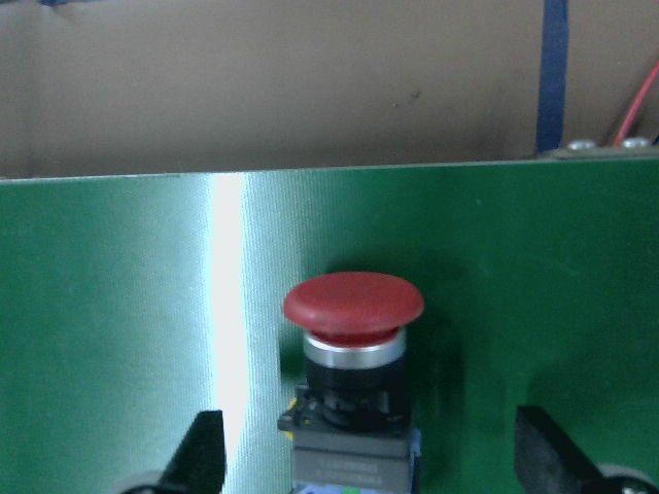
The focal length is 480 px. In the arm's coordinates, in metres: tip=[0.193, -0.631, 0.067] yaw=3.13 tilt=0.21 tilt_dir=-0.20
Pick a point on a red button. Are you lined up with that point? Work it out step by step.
Red button: pixel (348, 309)
Where the gripper would land: (366, 419)
Gap right in the image ≈ 0.000 m
Gap up in the image ≈ 0.043 m
Image right, in the arm's axes = (cos(yaw), sin(yaw)) = (cos(3.13), sin(3.13)) = (-1.000, 0.012)
Image up, in the arm's axes = (-sin(yaw), cos(yaw)) = (-0.012, -1.000)
Move = gap right · image right + gap up · image up = 0.000 · (-1.000, 0.012) + 0.043 · (-0.012, -1.000) = (-0.001, -0.043) m
New position = tip + move = (0.193, -0.631) + (-0.001, -0.043) = (0.192, -0.674) m
Length of the move = √((-0.001)² + (-0.043)²) = 0.043 m
Lined up (within 0.02 m)? 0.043 ≥ 0.02, so no
